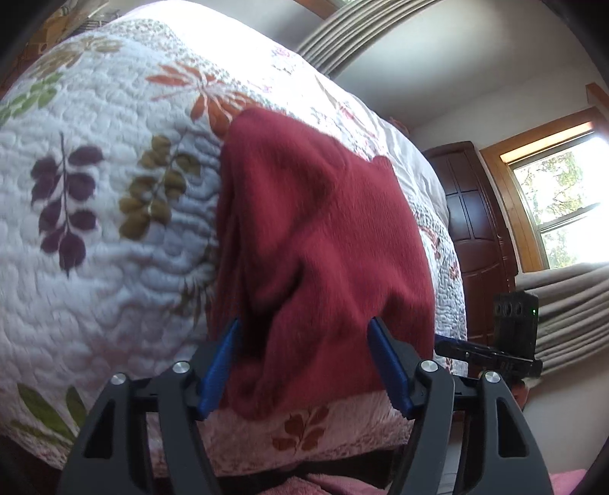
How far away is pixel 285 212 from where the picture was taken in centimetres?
16.5

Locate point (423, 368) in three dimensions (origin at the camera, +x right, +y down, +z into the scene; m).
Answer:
(0.045, 0.041, 0.072)

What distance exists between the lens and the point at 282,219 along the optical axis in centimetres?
16.2

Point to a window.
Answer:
[563,198]

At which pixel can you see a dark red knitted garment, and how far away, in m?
(324,236), 0.169 m

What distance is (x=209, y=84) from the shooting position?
0.654ft

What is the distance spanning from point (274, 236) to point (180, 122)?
14.8cm

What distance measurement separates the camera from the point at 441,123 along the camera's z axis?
1553 mm

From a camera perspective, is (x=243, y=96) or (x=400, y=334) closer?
(x=400, y=334)

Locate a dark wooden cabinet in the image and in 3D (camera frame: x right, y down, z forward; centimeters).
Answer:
(475, 236), at (98.9, -12.8, 107.9)

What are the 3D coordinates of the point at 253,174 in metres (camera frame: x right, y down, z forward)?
(-0.036, -0.060, 0.157)

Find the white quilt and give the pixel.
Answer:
(95, 266)

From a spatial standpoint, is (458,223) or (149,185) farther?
(458,223)

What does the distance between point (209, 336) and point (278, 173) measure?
0.446 ft

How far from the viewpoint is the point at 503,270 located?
91.0 centimetres

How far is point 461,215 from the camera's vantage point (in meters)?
1.17

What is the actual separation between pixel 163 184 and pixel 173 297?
0.09 m

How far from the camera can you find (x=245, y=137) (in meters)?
0.16

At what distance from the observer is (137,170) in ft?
0.45

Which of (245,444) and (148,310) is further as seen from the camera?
(245,444)

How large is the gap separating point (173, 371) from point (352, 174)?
8.23 inches
